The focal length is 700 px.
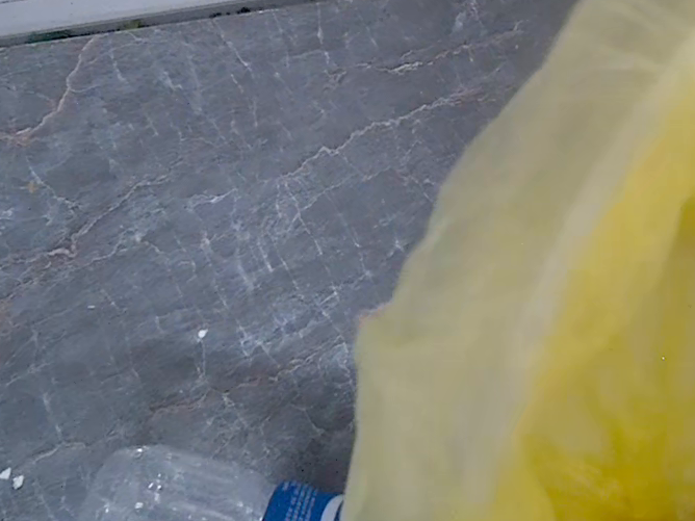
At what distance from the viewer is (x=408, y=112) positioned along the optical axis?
0.372 meters

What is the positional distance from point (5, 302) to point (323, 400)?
0.556 feet

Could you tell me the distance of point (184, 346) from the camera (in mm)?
374

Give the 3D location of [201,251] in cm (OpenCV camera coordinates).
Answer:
(-7.4, -0.7, 37.7)

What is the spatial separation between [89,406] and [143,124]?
137 millimetres

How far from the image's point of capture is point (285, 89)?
380mm

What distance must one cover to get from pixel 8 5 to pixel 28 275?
142mm

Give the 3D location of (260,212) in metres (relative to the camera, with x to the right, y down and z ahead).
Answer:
(-0.045, -0.025, 0.376)

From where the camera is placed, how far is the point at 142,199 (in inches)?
15.07

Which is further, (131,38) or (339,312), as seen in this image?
(131,38)

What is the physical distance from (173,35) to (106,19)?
3.9cm

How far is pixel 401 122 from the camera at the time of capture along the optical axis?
1.220ft

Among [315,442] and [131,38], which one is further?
[131,38]

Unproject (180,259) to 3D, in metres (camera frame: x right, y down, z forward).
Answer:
(-0.085, -0.003, 0.378)

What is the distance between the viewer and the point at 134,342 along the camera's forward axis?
0.377 metres

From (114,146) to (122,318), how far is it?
0.281ft

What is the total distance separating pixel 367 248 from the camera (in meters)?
0.369

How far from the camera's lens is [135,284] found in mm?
379

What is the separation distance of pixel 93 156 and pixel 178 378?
0.119 metres

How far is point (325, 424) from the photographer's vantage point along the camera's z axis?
0.362 meters
